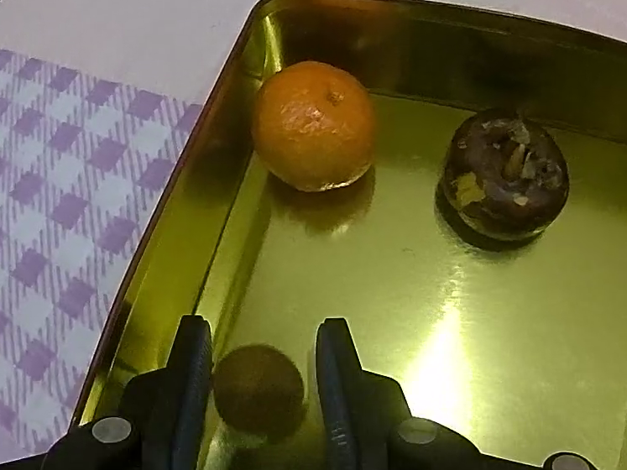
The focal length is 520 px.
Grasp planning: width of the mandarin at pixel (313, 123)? 3.8 centimetres
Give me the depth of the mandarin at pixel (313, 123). 14.9 centimetres
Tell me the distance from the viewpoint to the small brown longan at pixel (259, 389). 14.5 centimetres
